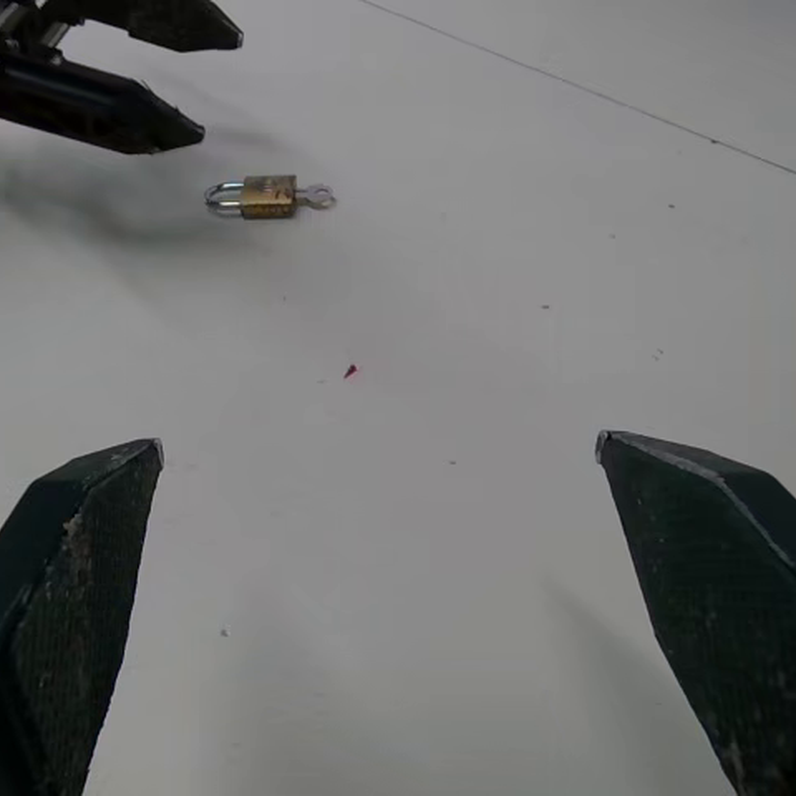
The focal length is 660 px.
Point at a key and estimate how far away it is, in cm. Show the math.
Position in the image: (259, 198)
Endpoints: (206, 198), (334, 198)
Size in the image = 334 − 206 = 128 px
Physical size ≈ 5.8 cm
Depth = focal length × physical size / size in the image = 660 × 5.8 / 128 = 29.9 cm
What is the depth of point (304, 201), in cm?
29.0
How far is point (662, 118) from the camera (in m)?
0.324
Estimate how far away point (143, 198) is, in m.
0.301
